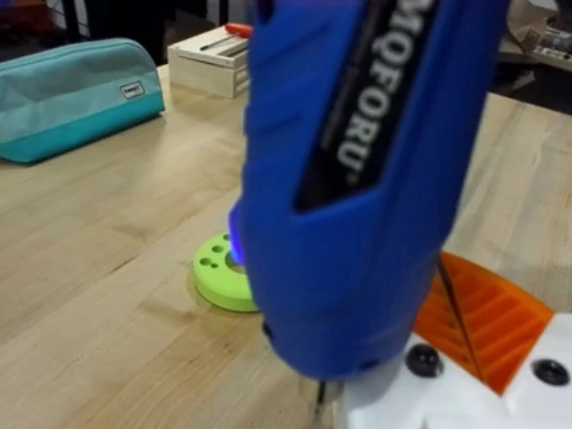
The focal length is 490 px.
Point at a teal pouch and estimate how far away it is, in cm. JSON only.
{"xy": [60, 92], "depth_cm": 52.9}
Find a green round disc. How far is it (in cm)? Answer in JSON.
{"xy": [219, 273], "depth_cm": 39.2}
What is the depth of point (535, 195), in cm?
60.4
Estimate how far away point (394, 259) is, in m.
0.095
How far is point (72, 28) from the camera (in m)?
2.134
